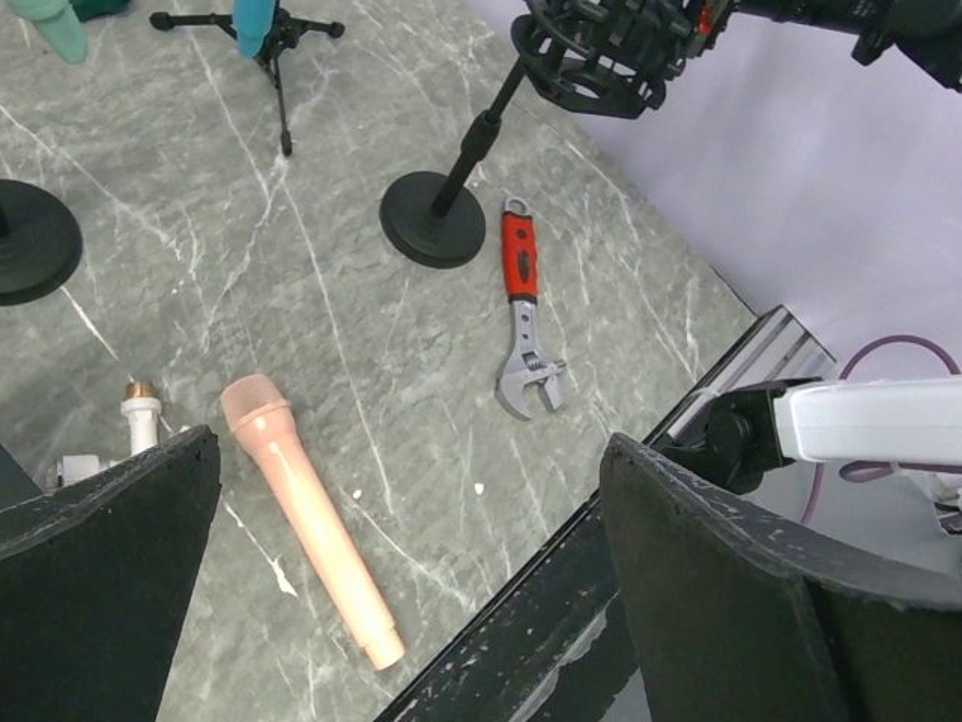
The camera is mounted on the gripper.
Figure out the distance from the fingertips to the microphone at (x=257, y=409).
35 cm
